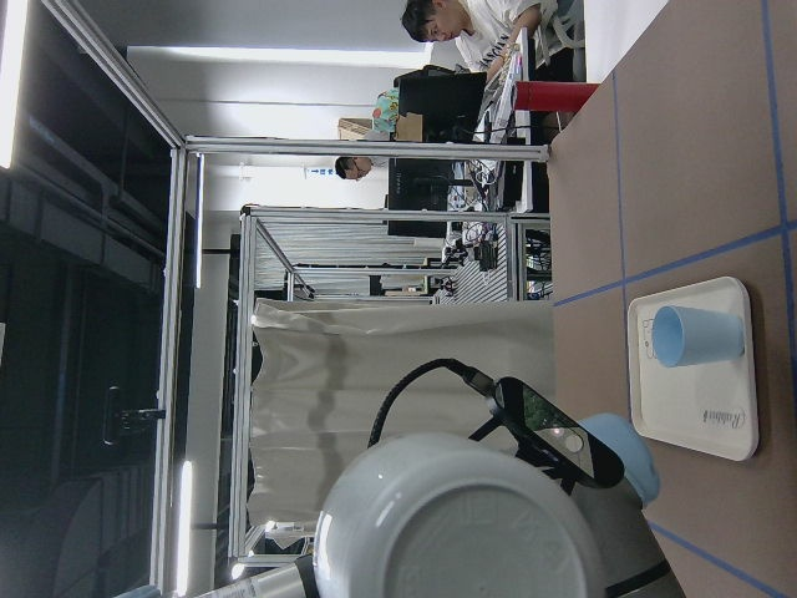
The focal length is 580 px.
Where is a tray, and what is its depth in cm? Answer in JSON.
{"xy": [699, 408], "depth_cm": 77.5}
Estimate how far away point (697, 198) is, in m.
0.789
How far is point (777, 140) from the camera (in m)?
0.633
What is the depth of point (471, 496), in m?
0.281
